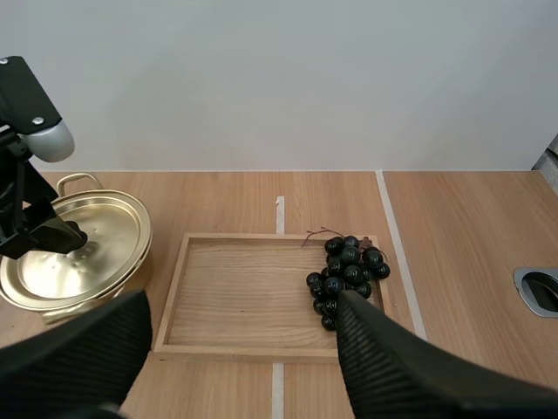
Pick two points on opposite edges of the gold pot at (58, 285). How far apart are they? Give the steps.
Real size ≈ 16.8 cm
Edge pixels: (35, 310), (122, 192)
Size in the image = √((122 − 35)² + (310 − 192)²) = 147 px
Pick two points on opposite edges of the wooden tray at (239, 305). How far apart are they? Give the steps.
Real size ≈ 16.1 cm
Edge pixels: (245, 360), (247, 234)
Size in the image = √((247 − 245)² + (360 − 234)²) = 126 px
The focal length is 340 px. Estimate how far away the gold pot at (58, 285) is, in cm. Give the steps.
Distance = focal length × real size ÷ size in the image = 340 × 16.8 ÷ 147 = 38.9 cm
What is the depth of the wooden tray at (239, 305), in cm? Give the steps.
Distance = focal length × real size ÷ size in the image = 340 × 16.1 ÷ 126 = 43.4 cm
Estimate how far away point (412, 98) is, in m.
0.47
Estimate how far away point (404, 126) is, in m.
0.51
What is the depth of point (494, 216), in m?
0.50
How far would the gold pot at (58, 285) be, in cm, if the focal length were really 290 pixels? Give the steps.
Distance = focal length × real size ÷ size in the image = 290 × 16.8 ÷ 147 = 33.1 cm
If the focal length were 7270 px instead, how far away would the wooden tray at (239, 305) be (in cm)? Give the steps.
Distance = focal length × real size ÷ size in the image = 7270 × 16.1 ÷ 126 = 928.9 cm
